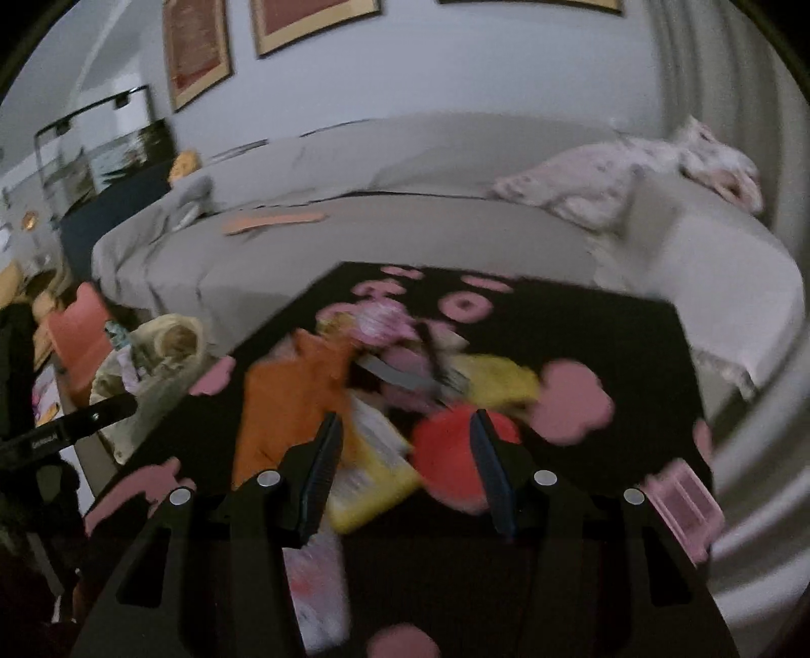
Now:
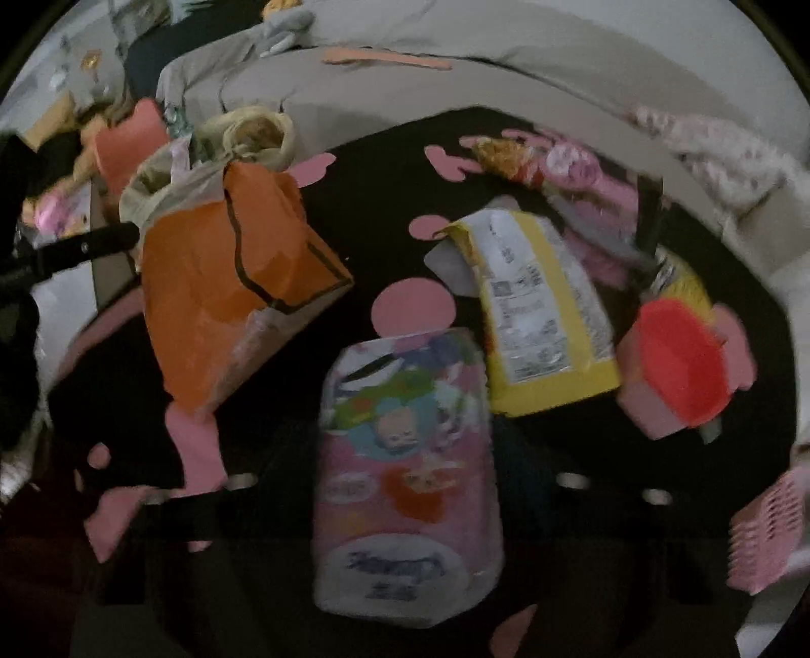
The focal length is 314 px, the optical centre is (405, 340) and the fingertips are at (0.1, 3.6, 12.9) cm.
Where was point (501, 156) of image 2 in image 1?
[334, 332]
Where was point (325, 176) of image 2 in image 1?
[229, 381]
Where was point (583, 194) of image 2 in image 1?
[393, 344]
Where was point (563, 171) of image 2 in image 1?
[374, 330]
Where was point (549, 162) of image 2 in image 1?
[363, 326]
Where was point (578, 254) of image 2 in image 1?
[391, 397]
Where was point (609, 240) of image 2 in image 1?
[411, 377]
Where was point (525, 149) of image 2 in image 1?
[351, 316]
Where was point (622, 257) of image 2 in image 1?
[419, 389]
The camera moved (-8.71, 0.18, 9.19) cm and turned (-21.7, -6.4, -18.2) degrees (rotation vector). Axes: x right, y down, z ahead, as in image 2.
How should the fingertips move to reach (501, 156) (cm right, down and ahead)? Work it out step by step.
Same point in image 1: (334, 332)
Lens distortion: too large to triangulate
Depth by eye ≈ 20.6 cm
Right of the camera ≈ 7.5 cm
Down from the camera ≈ -14.4 cm
From the fingertips = (right, down, depth) − fingertips = (7.5, -14.4, 20.6) − (0.1, 3.6, 12.9) = (7.4, -18.0, 7.7) cm
Is that point where the fingertips would close? no
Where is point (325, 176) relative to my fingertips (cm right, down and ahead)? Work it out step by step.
Same point in image 1: (229, 381)
Lens distortion: too large to triangulate
Depth by eye ≈ 23.9 cm
Right of the camera ≈ -6.9 cm
Down from the camera ≈ -14.1 cm
From the fingertips = (right, down, depth) − fingertips = (-6.9, -14.1, 23.9) − (0.1, 3.6, 12.9) = (-7.0, -17.7, 11.0) cm
Is that point where the fingertips would close? no
